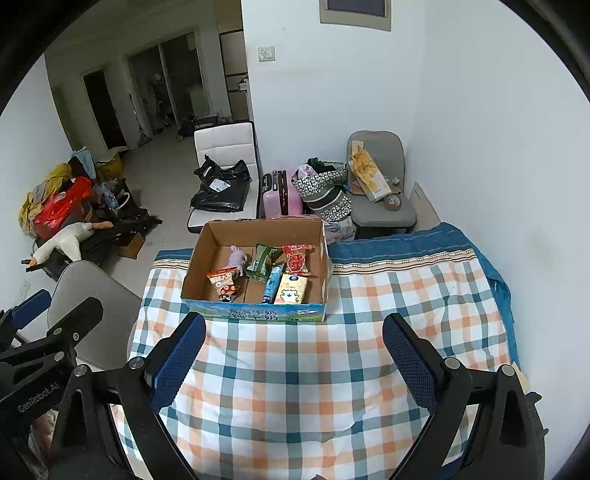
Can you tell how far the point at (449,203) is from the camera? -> 0.861 metres.
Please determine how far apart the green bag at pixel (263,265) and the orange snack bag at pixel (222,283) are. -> 0.117 metres.
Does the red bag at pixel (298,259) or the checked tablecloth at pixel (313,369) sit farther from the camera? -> The red bag.
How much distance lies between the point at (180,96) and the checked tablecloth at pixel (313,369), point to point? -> 4.686 metres.
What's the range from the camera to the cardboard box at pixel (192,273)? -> 0.524 metres.
